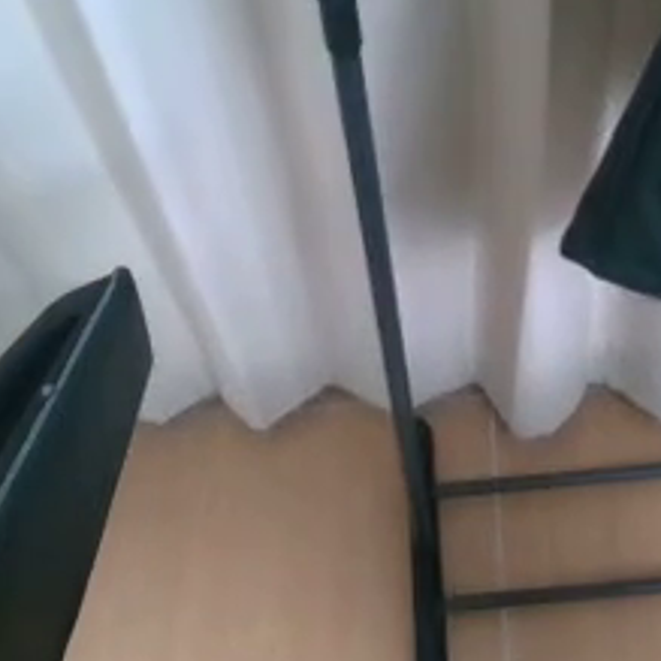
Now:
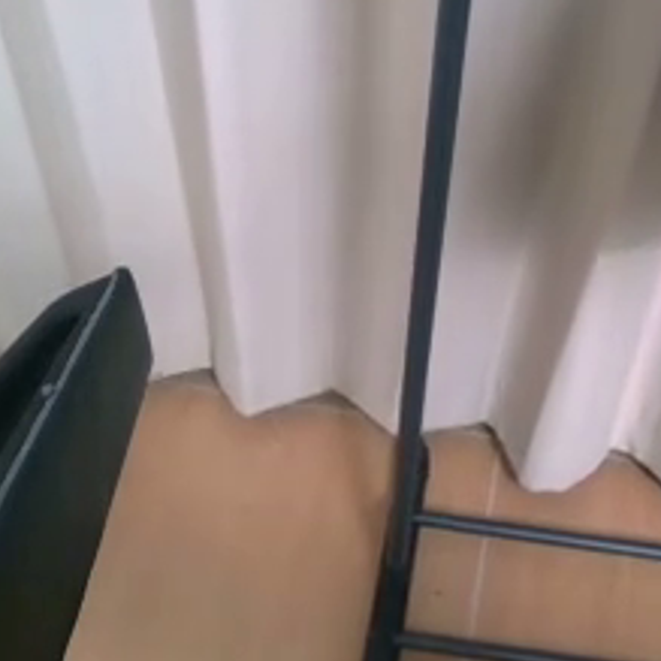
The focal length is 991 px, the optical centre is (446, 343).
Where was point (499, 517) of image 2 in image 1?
[505, 474]
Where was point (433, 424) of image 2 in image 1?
[425, 397]
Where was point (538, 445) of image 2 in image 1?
[522, 397]
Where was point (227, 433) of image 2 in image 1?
[247, 447]
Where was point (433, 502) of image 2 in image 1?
[443, 474]
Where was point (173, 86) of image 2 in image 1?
[117, 182]
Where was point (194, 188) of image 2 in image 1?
[160, 261]
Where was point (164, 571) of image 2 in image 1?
[225, 591]
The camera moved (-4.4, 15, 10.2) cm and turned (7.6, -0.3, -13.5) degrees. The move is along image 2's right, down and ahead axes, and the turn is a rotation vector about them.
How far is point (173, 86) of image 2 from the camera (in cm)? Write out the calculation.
Same point in image 1: (117, 182)
Lens distortion: small
Corrected for the turn = (117, 182) rotated by (-7.6, 0.3, 13.5) degrees = (159, 244)
Parallax in y = 244 - 86 = 158 px
Pixels from centre = 244 - 343 = -99 px
Depth = (focal length * move down - pixels from centre * move ahead) / parallax = (991 * 15 - (-99) * 10.2) / 158 = (14865 - (-1009.8)) / 158 = 15874.8 / 158 = 100.5 cm
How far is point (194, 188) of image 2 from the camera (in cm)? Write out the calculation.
Same point in image 1: (160, 261)
Lens distortion: small
Corrected for the turn = (160, 261) rotated by (-7.6, 0.3, 13.5) degrees = (179, 328)
Parallax in y = 328 - 188 = 140 px
Pixels from centre = 328 - 343 = -15 px
Depth = (focal length * move down - pixels from centre * move ahead) / parallax = (991 * 15 - (-15) * 10.2) / 140 = (14865 - (-153)) / 140 = 15018 / 140 = 107.3 cm
